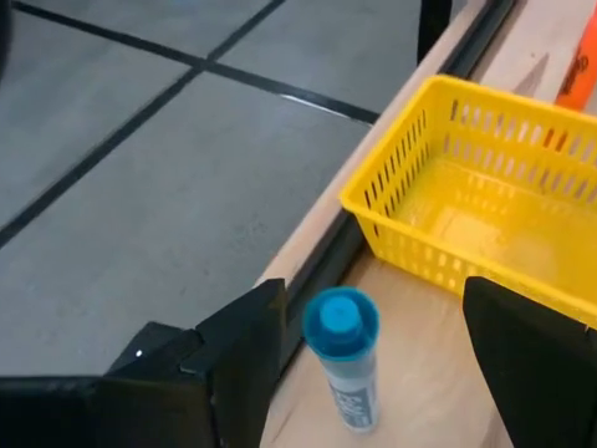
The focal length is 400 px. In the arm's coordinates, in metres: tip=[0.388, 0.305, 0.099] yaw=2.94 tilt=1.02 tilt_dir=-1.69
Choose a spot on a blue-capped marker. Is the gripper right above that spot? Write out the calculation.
Blue-capped marker: pixel (342, 361)
Where the gripper would land: (396, 401)
Error right in the image ~ -0.010 m
Error up in the image ~ -0.018 m, after correcting for the viewing angle (in raw pixels, the point is above the landing spot)
Image right, in the arm's axes = (cos(yaw), sin(yaw)) = (cos(2.94), sin(2.94)) = (-0.980, 0.200)
Image up, in the arm's axes = (-sin(yaw), cos(yaw)) = (-0.200, -0.980)
Move = error right * image right + error up * image up = -0.010 * (-0.980, 0.200) + (-0.018) * (-0.200, -0.980) = (0.013, 0.016) m
Target = tip + move = (0.388, 0.305) + (0.013, 0.016) = (0.401, 0.321) m
Length of the move = sqrt(0.013**2 + 0.016**2) = 0.021 m
Lined up (within 0.02 m)? 0.021 >= 0.02, so no
